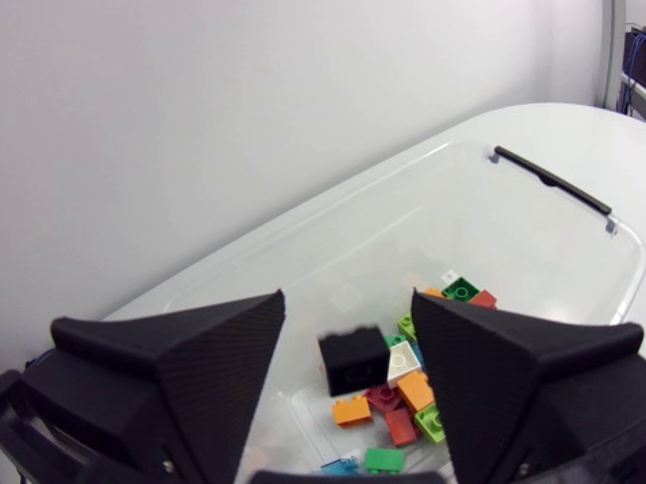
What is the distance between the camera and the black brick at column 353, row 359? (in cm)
12.8 centimeters
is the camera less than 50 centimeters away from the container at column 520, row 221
yes
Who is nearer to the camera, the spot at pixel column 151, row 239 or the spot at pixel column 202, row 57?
the spot at pixel column 202, row 57
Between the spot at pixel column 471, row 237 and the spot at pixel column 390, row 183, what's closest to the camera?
the spot at pixel column 390, row 183
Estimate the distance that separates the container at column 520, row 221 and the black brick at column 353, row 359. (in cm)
17.8 centimeters
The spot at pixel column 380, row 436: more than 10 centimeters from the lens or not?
yes
